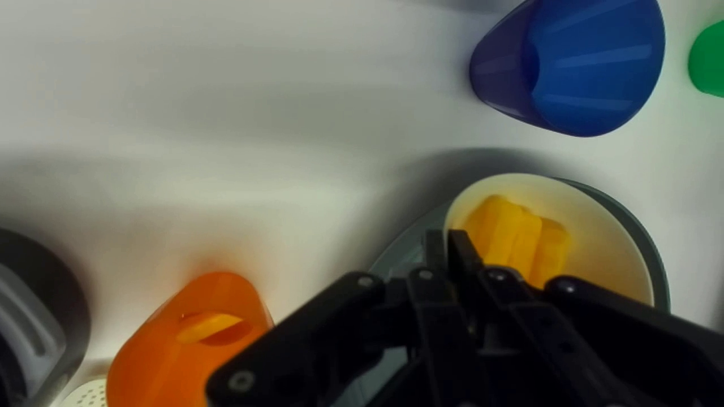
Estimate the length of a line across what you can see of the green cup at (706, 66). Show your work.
Real size ≈ 4.4 cm
Endpoints: (706, 29), (706, 92)
Apparent size = 92 − 29 = 63 px
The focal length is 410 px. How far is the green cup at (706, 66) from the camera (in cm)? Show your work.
Distance from the camera = focal length × real size ÷ apparent size = 410 × 4.4 ÷ 63 = 28.6 cm
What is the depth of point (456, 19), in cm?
25.9
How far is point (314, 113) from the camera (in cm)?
25.4
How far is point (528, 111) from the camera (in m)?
0.206
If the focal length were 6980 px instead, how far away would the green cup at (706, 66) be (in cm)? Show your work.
Distance from the camera = focal length × real size ÷ apparent size = 6980 × 4.4 ÷ 63 = 487.5 cm
